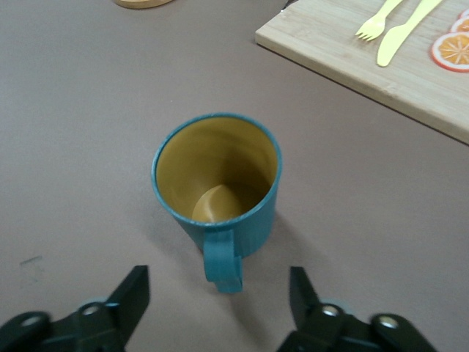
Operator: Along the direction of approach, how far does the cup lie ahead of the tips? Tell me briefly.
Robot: 4.4 inches or so.
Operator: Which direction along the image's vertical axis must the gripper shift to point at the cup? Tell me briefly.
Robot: Camera frame says up.
